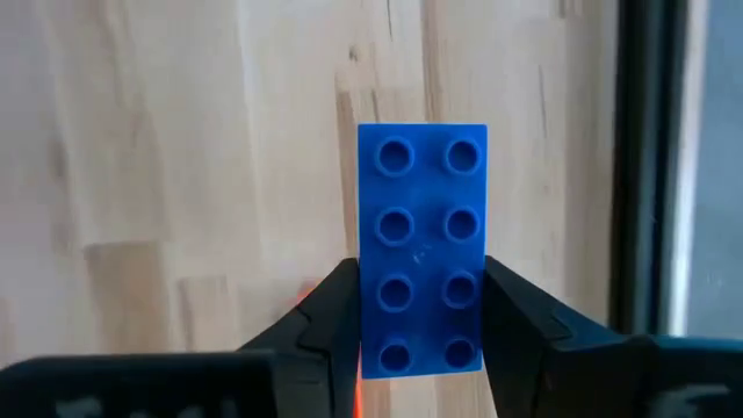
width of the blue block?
Approximately 3.0 centimetres.
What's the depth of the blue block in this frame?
Approximately 8.9 centimetres.
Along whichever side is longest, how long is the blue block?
Approximately 6.1 centimetres.
